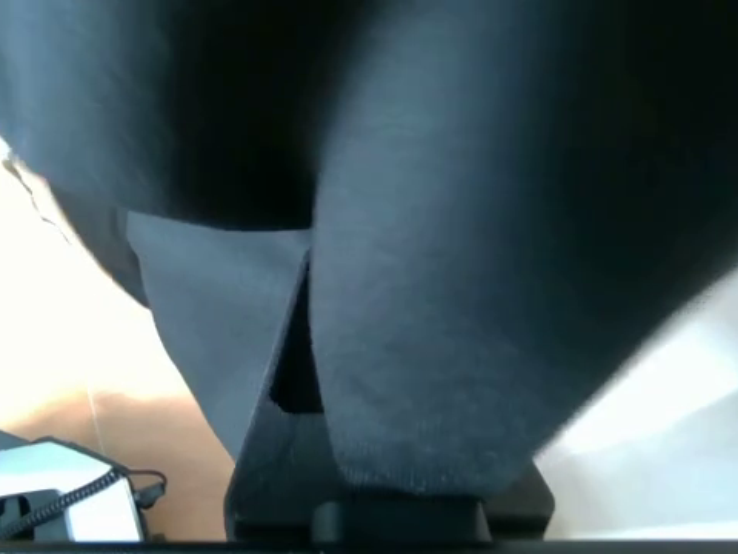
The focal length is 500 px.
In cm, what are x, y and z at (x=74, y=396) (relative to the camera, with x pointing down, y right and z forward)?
(28.9, -71.1, 112.0)

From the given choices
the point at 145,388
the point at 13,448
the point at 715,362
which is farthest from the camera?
the point at 145,388

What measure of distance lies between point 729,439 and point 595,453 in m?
0.25

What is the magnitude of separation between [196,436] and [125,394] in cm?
21.1

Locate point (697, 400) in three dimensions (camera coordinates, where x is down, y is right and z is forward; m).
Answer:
(0.154, 0.406, 0.651)

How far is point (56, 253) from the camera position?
1.30 meters

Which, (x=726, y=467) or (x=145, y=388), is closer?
(x=726, y=467)

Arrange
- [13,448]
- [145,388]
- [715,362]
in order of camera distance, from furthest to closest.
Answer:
[145,388]
[13,448]
[715,362]

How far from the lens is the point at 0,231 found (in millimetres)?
1302

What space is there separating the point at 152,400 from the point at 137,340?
0.558ft

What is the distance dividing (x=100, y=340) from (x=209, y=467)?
1.448 ft

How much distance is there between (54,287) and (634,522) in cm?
139.8

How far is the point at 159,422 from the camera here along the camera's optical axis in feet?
3.65

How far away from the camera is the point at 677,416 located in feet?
2.26

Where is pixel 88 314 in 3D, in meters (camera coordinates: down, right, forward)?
(0.100, -0.740, 1.231)

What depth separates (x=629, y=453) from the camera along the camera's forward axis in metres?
0.80

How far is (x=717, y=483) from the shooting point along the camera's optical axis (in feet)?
2.25

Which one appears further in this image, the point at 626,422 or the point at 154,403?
the point at 154,403

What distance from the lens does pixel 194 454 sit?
1082 mm

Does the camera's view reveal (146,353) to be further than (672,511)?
Yes

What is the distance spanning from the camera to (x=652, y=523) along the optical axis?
0.81m

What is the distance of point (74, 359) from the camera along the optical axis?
1.17 metres

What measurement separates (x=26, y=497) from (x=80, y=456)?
107 millimetres
